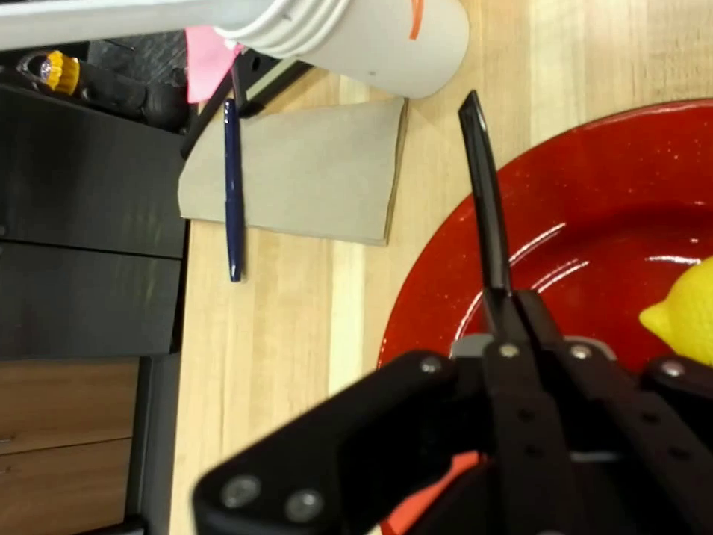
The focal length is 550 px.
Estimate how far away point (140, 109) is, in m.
2.443
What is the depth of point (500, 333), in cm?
13.9
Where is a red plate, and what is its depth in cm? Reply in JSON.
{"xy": [686, 181], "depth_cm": 20.1}
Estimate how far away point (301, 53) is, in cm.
23.2
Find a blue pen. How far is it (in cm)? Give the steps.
Location: (231, 119)
Edges: (231, 99), (236, 281)
Apparent span = sqrt((236 - 231)**2 + (281 - 99)**2) = 182 px
Actual span ~ 14.0 cm
Depth = focal length * actual span / apparent span = 550 * 14.0 / 182 = 42.3 cm
